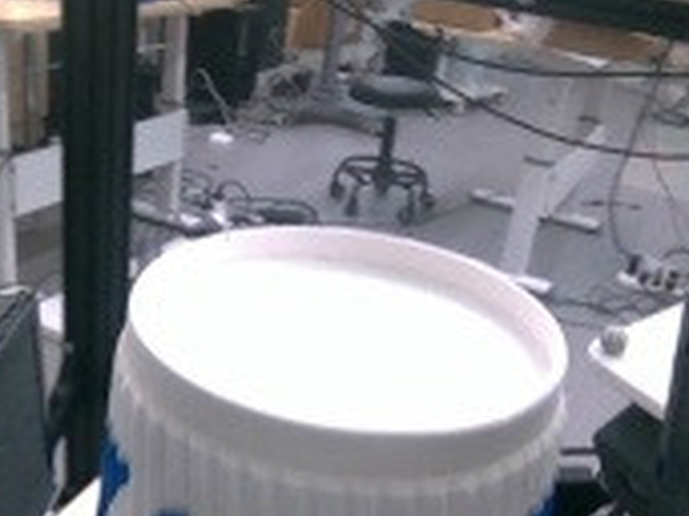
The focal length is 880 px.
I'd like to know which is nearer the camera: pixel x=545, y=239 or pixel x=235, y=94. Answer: Should be pixel x=545, y=239.
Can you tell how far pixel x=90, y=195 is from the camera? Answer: It's roughly 1.27 m from the lens.
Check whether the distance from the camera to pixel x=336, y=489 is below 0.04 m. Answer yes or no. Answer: no
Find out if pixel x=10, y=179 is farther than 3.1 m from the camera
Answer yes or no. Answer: no
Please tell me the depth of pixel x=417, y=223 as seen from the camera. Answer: 3.17 m.
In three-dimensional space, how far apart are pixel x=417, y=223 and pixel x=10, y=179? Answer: Close to 1.53 m.
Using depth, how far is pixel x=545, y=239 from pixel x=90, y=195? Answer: Roughly 2.20 m.
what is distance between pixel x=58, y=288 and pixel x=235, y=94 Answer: The distance is about 2.18 m.
